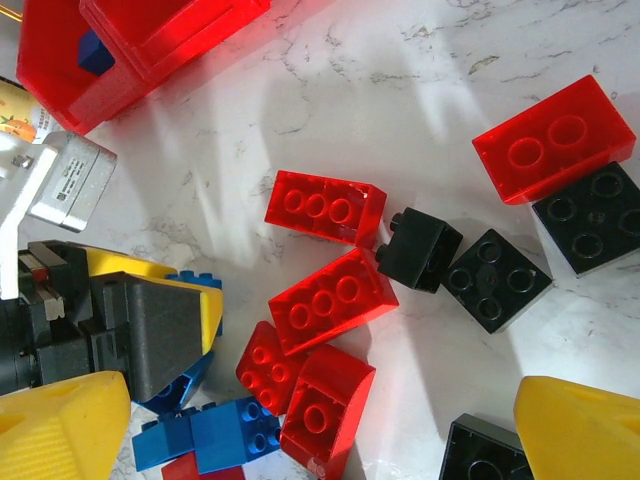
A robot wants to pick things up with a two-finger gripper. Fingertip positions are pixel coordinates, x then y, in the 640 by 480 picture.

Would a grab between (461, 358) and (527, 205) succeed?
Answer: Yes

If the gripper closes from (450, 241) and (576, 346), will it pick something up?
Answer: No

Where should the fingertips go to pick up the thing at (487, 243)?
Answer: [[464, 363], [530, 203]]

